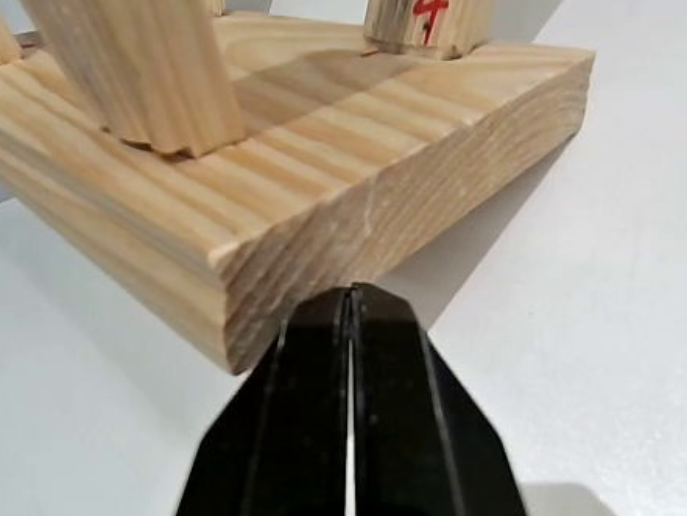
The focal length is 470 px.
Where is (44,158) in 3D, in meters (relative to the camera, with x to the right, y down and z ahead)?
(-0.074, -0.025, 0.119)

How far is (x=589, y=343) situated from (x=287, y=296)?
3.19 inches

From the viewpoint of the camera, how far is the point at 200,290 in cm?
8.9

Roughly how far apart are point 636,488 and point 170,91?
0.130 meters

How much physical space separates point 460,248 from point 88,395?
0.150 metres

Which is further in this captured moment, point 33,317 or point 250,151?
point 33,317

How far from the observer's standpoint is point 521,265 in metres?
0.140

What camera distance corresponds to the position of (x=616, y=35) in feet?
0.554

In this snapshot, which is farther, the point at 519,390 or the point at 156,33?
the point at 519,390

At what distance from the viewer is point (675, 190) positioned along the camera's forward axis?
0.133 m

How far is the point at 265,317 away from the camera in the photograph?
0.307 feet

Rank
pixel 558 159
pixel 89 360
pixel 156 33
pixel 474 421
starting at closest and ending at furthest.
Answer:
pixel 474 421 → pixel 156 33 → pixel 558 159 → pixel 89 360

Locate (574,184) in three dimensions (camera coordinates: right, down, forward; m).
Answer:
(0.071, -0.023, 0.146)

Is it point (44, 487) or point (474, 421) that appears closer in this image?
point (474, 421)

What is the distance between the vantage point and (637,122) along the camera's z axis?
148 mm

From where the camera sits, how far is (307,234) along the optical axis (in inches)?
3.62

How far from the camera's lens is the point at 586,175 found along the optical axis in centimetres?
14.6

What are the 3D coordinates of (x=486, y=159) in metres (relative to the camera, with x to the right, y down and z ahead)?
(0.038, -0.026, 0.124)

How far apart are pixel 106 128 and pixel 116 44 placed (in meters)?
0.040

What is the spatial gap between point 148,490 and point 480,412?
0.128m

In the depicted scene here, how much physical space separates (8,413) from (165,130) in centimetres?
16.4

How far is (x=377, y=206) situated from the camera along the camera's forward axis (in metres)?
0.103

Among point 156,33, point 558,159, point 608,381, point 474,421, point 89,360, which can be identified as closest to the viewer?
point 474,421
